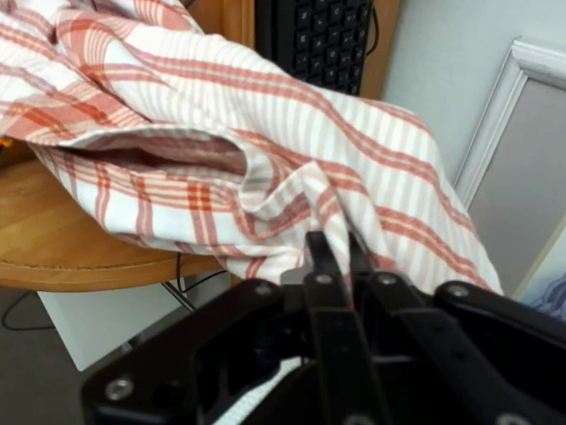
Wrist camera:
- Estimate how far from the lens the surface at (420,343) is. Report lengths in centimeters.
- 9.5 cm or so.
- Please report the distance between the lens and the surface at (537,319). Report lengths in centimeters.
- Approximately 11.3 cm.
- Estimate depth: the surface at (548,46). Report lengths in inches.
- It's roughly 16.4 in from the lens.
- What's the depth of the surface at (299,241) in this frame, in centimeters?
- Its depth is about 17.4 cm.
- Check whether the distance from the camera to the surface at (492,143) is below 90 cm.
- yes
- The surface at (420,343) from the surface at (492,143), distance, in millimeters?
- About 450 mm apart.
